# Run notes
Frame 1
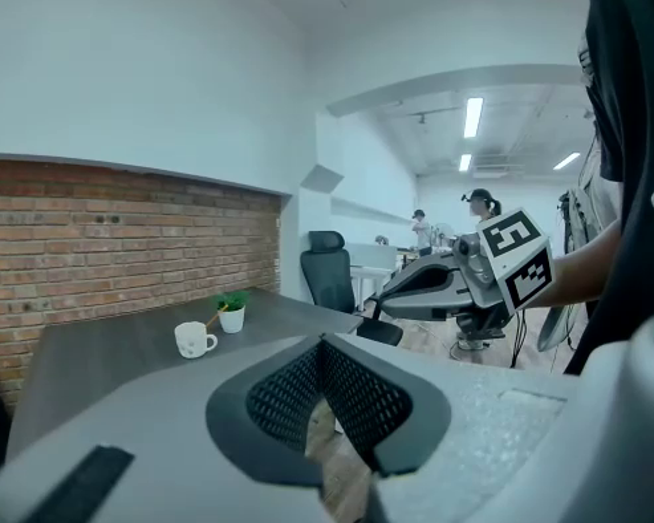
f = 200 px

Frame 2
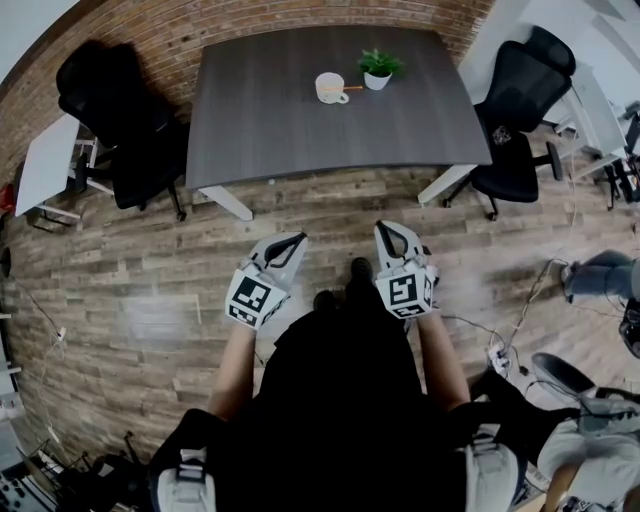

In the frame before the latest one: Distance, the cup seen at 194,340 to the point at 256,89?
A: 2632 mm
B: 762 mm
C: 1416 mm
C
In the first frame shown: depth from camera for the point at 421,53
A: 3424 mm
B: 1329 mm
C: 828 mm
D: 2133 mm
C
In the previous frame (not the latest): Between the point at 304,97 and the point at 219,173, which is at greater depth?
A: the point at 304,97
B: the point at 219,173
A
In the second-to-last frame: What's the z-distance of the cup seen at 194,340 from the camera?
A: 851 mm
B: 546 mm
B
